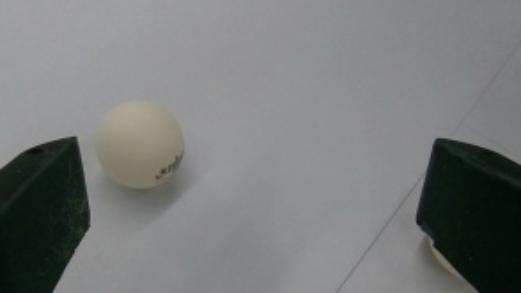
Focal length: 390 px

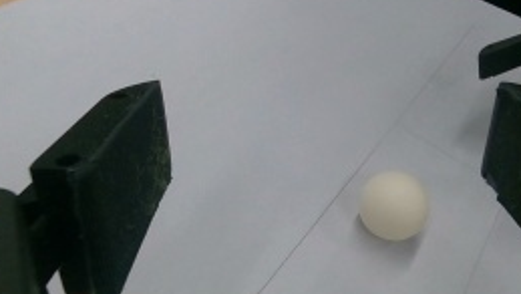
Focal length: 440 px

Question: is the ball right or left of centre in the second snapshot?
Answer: right

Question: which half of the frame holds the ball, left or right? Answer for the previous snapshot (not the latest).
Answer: left

